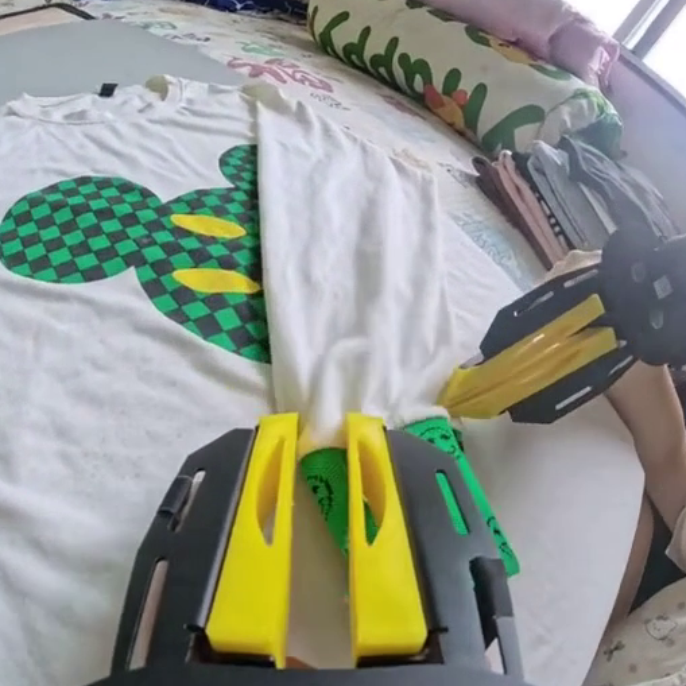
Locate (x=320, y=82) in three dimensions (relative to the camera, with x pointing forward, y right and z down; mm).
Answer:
(1281, -75, -1002)

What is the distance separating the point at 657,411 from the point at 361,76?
1976mm

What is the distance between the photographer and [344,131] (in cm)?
84.9

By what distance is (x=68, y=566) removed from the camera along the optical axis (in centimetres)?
20.4

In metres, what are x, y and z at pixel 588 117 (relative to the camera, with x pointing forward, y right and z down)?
(1.293, 1.040, -1.006)

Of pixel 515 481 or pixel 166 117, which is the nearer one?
pixel 515 481

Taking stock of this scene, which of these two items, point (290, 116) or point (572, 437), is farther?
point (290, 116)

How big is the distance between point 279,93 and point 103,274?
0.722 metres

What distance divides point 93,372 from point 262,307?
7.87 inches

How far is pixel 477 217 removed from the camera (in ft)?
3.161

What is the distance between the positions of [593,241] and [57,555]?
1217 millimetres

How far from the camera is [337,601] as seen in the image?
10.72 inches

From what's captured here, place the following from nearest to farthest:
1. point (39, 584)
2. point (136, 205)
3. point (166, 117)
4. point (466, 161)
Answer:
point (39, 584), point (136, 205), point (166, 117), point (466, 161)

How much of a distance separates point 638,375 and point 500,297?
36.0 centimetres

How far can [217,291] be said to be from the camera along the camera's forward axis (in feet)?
1.394

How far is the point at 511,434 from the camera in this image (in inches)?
18.82

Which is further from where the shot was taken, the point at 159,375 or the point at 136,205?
the point at 136,205

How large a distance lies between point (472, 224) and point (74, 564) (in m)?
0.993

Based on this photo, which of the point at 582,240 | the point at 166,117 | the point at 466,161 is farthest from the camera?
the point at 466,161

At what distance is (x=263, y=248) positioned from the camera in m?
0.493

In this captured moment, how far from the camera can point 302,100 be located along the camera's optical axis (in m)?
1.035

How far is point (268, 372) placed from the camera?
0.385 metres

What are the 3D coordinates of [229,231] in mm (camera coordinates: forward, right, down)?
(501, -153, -157)
